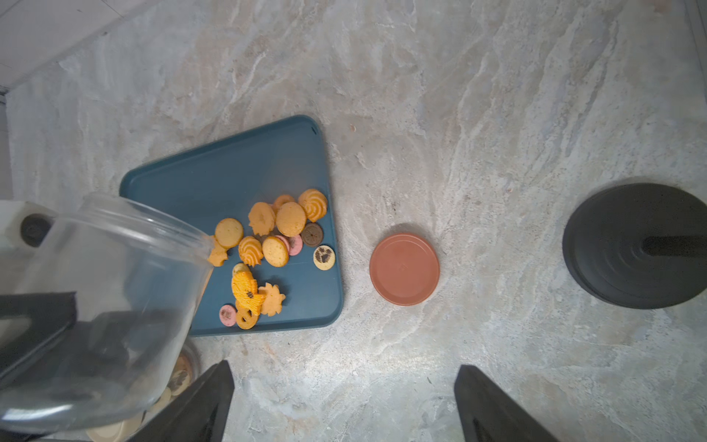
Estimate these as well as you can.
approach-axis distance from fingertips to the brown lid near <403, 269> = 185 mm
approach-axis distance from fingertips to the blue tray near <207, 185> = 319 mm
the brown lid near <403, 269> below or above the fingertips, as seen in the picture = above
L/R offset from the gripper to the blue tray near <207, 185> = 217 mm to the left
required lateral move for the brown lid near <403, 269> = right
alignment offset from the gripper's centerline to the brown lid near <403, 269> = 71 mm to the right, 79 mm down
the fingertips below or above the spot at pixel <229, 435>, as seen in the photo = above
